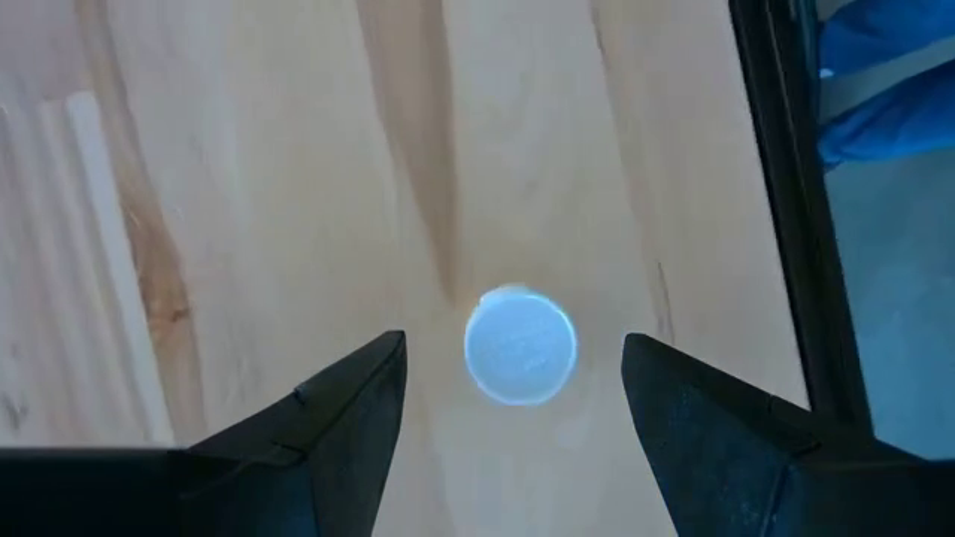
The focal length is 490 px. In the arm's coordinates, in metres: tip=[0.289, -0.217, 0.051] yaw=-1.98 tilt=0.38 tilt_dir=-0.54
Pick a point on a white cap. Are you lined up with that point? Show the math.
White cap: pixel (520, 346)
Where the gripper would land: (524, 355)
Error right in the picture ≈ -0.001 m
Error up in the picture ≈ 0.002 m
Picture right, in the arm's axes = (cos(yaw), sin(yaw)) = (cos(-1.98), sin(-1.98)) = (-0.398, -0.917)
Picture up, in the arm's axes = (-sin(yaw), cos(yaw)) = (0.917, -0.398)
Move = error right × picture right + error up × picture up = -0.001 × (-0.398, -0.917) + 0.002 × (0.917, -0.398) = (0.002, 0.000) m
Target = tip + move = (0.289, -0.217) + (0.002, 0.000) = (0.291, -0.217) m
Distance to move = √(0.002² + 0.000²) = 0.002 m
Lined up (within 0.02 m)? 0.002 < 0.02, so yes
